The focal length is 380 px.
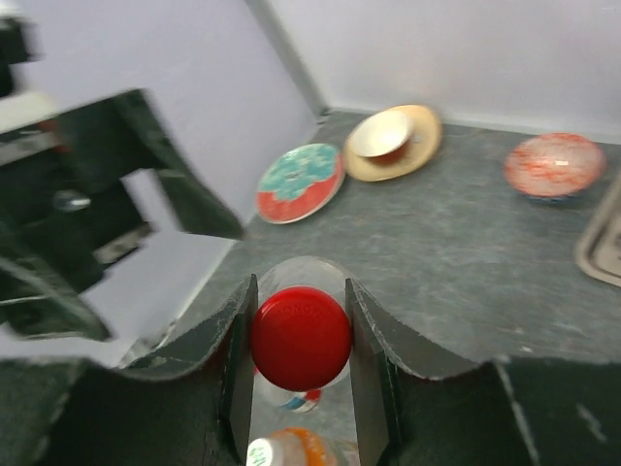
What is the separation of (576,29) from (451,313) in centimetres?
42.1

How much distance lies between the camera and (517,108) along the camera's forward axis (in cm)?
65.7

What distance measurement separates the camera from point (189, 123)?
0.785 meters

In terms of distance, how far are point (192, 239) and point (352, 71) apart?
0.519 meters

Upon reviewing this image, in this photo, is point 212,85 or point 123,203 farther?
point 212,85

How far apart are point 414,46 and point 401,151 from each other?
18.9 centimetres

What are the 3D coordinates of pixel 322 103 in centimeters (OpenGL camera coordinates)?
(3.7, 34.0, -98.8)

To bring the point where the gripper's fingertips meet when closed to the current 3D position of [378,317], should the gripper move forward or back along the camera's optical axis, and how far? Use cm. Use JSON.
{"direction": "back", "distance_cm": 4.7}

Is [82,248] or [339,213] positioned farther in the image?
[339,213]

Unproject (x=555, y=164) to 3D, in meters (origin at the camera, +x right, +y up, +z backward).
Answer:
(0.378, 0.106, -0.575)

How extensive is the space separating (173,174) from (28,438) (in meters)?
0.224

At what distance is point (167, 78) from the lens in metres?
0.725

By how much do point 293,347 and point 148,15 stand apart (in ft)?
2.473

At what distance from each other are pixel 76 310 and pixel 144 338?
766 millimetres

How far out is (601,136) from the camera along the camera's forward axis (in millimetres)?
592

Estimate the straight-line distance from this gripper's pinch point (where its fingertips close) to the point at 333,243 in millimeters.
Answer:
580

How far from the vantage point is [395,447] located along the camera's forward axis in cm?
6.7

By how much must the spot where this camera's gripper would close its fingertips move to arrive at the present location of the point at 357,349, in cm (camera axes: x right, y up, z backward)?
(1.6, -1.2, 4.1)

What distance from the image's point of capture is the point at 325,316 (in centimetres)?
11.5

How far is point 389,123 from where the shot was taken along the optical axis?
0.746 m

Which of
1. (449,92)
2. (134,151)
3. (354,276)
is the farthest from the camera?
(449,92)

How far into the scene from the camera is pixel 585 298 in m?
0.480

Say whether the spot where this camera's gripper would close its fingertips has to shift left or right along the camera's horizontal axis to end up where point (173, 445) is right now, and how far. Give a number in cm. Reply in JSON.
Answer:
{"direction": "left", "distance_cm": 1.9}

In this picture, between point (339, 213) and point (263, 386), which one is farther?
point (339, 213)

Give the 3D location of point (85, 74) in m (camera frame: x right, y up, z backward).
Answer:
(-0.375, 0.268, -0.632)

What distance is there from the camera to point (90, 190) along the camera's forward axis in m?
0.235

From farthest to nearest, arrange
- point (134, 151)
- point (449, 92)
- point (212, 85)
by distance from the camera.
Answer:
point (212, 85)
point (449, 92)
point (134, 151)
